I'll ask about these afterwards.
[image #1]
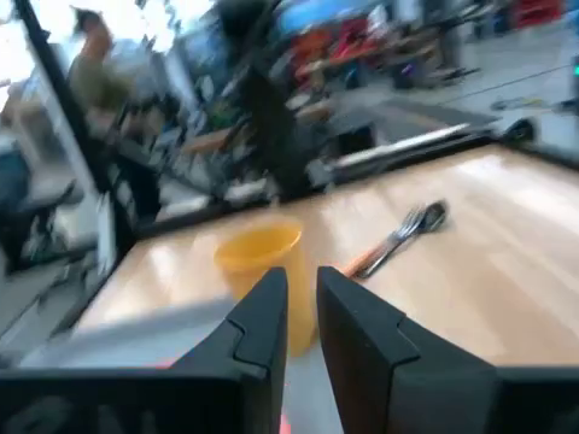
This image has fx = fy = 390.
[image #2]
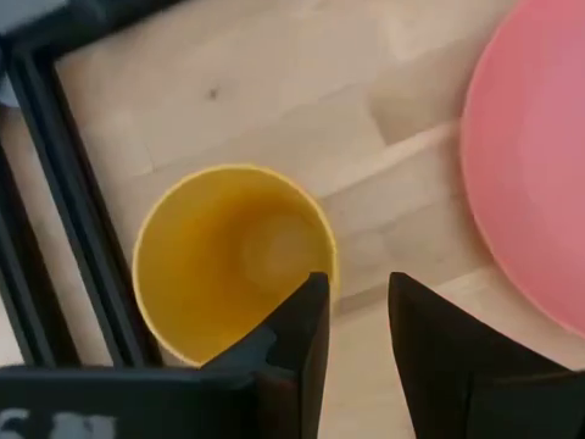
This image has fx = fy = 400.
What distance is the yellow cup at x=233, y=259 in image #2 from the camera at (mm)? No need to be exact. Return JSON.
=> {"value_mm": 223}
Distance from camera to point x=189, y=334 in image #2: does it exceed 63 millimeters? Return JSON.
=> {"value": true}
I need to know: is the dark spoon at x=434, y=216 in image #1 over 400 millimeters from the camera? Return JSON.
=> {"value": true}
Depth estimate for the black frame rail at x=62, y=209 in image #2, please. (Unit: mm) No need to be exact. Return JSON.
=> {"value_mm": 248}
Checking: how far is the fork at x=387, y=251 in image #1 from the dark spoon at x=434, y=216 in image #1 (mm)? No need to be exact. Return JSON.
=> {"value_mm": 87}
